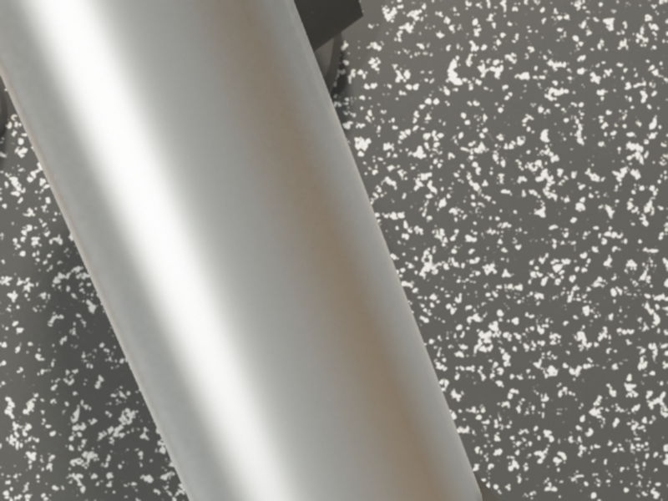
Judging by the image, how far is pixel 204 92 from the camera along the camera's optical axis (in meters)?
0.46

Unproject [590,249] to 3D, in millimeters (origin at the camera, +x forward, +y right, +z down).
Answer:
(898, 132, -1)

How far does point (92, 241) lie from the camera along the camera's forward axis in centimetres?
48.9

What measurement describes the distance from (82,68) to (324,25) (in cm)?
30.8

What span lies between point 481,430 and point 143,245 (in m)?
0.45

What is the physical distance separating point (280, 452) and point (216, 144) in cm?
9.1

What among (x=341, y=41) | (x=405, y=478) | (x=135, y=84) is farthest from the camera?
(x=341, y=41)

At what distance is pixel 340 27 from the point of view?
0.77 m

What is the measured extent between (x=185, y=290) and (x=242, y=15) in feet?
0.25

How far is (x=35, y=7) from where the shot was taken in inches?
17.93

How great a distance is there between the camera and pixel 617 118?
2.959 feet

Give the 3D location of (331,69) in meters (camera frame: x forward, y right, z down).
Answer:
(0.868, -0.001, -0.090)

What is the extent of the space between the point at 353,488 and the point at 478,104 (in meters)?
0.43

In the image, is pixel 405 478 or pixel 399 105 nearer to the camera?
pixel 405 478

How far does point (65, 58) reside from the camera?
45.9cm

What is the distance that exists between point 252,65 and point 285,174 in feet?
0.10

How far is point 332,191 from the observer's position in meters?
0.49

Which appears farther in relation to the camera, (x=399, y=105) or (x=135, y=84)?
(x=399, y=105)

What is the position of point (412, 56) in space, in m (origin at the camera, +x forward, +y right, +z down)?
(0.903, 0.041, -0.100)

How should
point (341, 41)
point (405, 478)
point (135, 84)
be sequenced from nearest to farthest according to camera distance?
point (135, 84)
point (405, 478)
point (341, 41)

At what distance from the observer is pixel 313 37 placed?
2.494 ft

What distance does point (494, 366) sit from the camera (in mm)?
895

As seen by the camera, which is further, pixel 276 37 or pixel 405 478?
pixel 405 478
